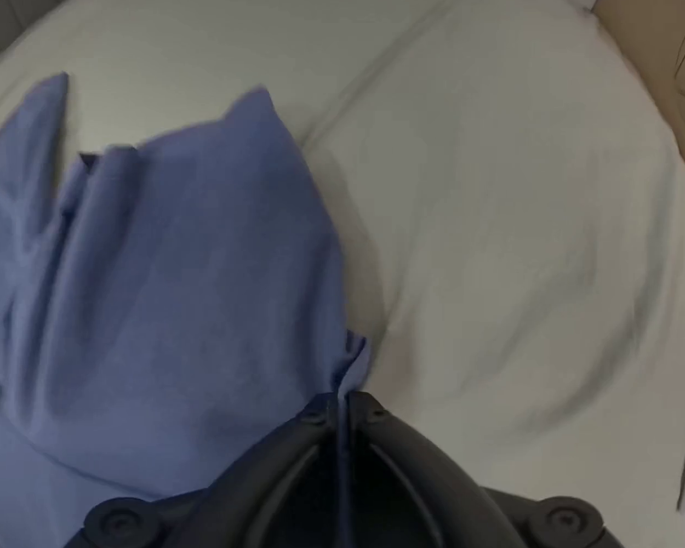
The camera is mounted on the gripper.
3D distance between the surface at (x=245, y=346) and the surface at (x=441, y=228) (centimetres): 10
line length the surface at (x=287, y=91) to the shirt at (x=131, y=303) (centimetres): 15
lens-to-surface at (x=441, y=228) distance (centimetres): 14
the surface at (x=80, y=270) to the surface at (x=393, y=389) straight line (centimetres): 16
larger camera distance the surface at (x=245, y=346) or the surface at (x=173, y=187): surface at (x=173, y=187)
range to the shirt at (x=131, y=303) (centimetres): 12
farther target (the surface at (x=287, y=91), the surface at (x=303, y=393)): surface at (x=287, y=91)
the surface at (x=80, y=270) camera distance (centimetres): 12
